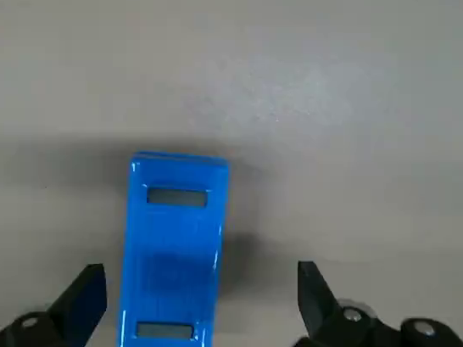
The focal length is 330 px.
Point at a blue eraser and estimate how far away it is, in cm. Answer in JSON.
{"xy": [179, 191], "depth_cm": 16.9}
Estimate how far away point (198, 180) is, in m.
0.169
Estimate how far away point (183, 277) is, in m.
0.171
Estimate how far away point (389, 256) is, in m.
0.203
